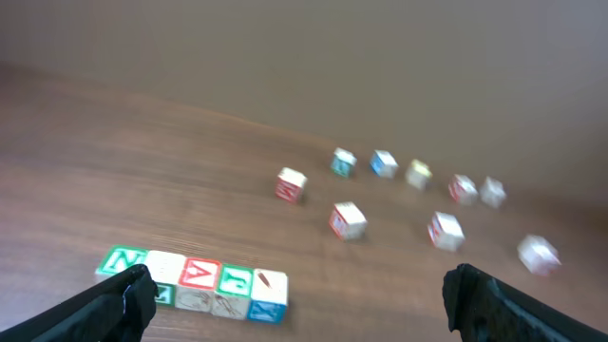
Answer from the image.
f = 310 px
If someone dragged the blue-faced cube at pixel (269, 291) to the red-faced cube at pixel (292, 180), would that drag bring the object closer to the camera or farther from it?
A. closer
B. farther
B.
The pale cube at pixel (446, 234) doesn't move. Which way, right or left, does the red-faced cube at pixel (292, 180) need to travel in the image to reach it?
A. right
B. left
A.
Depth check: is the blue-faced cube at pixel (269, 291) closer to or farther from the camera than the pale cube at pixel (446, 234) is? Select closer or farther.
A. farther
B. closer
B.
